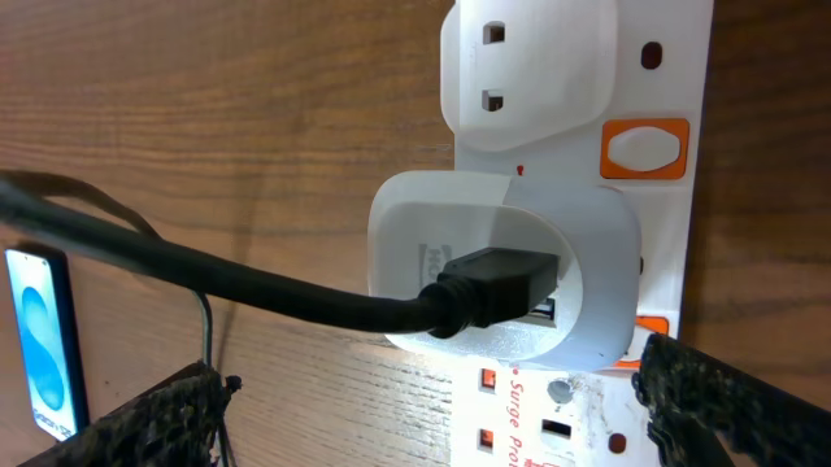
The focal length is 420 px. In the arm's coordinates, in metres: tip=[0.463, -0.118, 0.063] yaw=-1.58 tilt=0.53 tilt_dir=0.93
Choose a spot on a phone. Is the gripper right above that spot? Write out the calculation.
Phone: pixel (39, 271)
Going straight down, the gripper lands at: (437, 359)
Gap right in the image ≈ -0.338 m
Gap up in the image ≈ -0.024 m (measured in the arm's xy plane; from this camera angle, the point appears above the landing spot)
Image right, in the arm's axes = (cos(yaw), sin(yaw)) = (cos(-1.58), sin(-1.58)) = (-0.009, -1.000)
Image up, in the arm's axes = (-sin(yaw), cos(yaw)) = (1.000, -0.009)
Move = gap right · image right + gap up · image up = -0.338 · (-0.009, -1.000) + (-0.024) · (1.000, -0.009) = (-0.021, 0.338) m
New position = tip + move = (0.463, -0.118) + (-0.021, 0.338) = (0.442, 0.220) m
Length of the move = √((-0.021)² + 0.338²) = 0.339 m
Lined up (within 0.02 m)? 0.339 ≥ 0.02, so no
